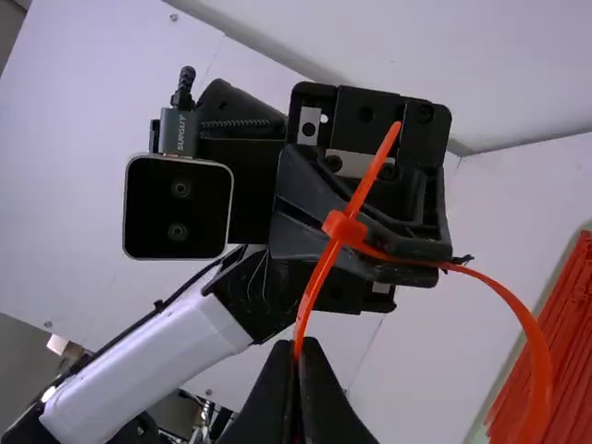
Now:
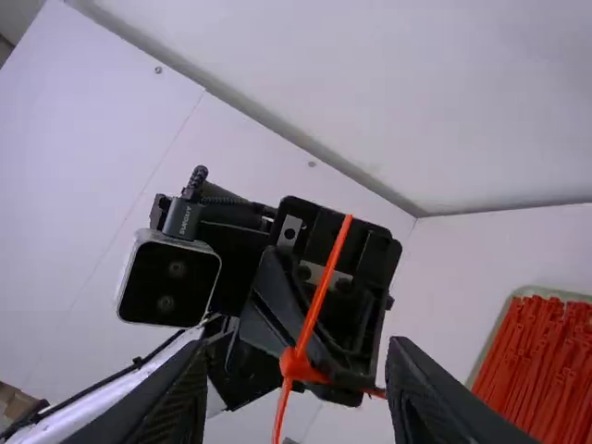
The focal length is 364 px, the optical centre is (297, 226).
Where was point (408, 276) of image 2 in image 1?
[453, 219]
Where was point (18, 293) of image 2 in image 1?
[65, 257]
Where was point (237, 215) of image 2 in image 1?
moved
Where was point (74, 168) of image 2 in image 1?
[101, 131]
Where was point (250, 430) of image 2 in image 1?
hidden
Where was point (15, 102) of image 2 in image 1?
[36, 66]
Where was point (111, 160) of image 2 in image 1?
[136, 119]
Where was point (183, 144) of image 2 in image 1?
hidden
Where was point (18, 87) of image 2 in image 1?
[36, 50]
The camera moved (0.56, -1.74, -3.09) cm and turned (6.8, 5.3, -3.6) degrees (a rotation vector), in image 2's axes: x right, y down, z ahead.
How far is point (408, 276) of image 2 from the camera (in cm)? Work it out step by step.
In image 1: (453, 219)
Lens distortion: small
Corrected for the turn = (453, 219) rotated by (-6.8, -5.3, 3.6) degrees = (414, 270)
Shift in x = 414 - 408 = 6 px, too small to triangulate
Depth ≈ 81.6 cm
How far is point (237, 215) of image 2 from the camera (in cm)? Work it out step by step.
In image 1: it moved, so can't triangulate
Depth ≈ 25.2 cm
